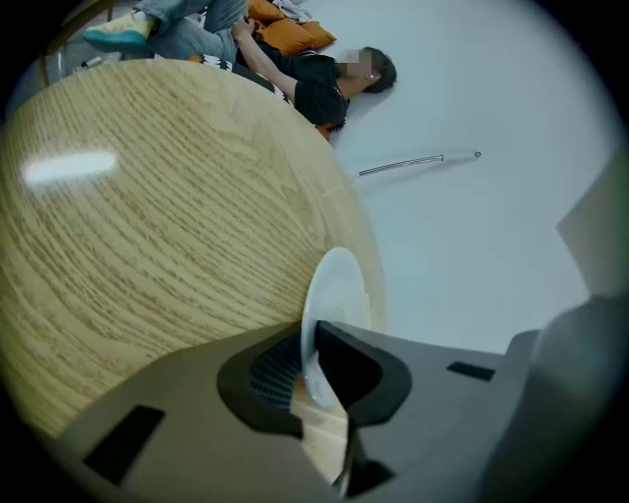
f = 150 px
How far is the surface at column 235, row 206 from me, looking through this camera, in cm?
I'd say 7.7 cm.
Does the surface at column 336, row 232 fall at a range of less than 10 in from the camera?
Yes.
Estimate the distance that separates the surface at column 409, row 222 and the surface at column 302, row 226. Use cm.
Estimated: 59.5 cm.
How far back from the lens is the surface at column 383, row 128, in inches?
19.6 in.
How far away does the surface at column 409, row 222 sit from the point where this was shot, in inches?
The depth is 21.6 in.
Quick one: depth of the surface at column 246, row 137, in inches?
Its depth is about 3.3 in.
